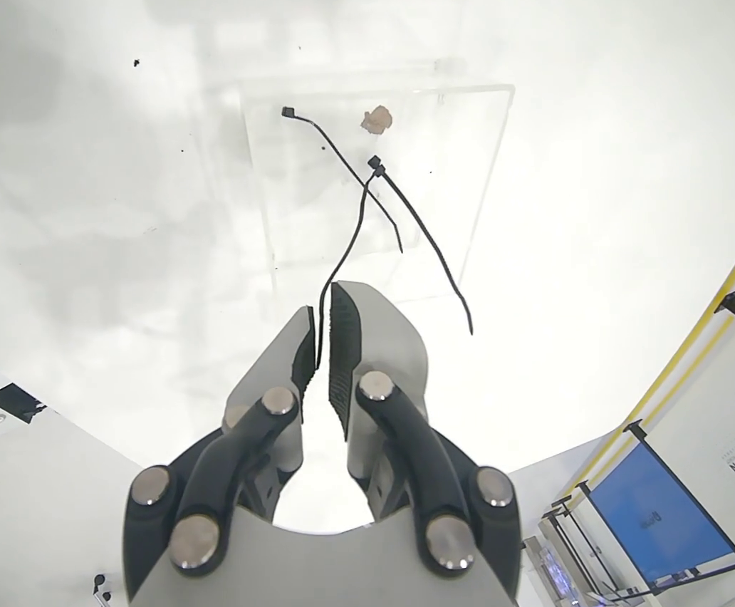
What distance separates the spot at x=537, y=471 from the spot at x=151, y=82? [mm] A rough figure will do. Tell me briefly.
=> 3576 millimetres
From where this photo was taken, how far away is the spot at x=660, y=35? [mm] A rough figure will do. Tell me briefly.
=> Close to 169 millimetres.
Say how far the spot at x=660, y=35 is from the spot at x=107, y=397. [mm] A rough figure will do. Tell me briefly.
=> Best guess: 383 millimetres.
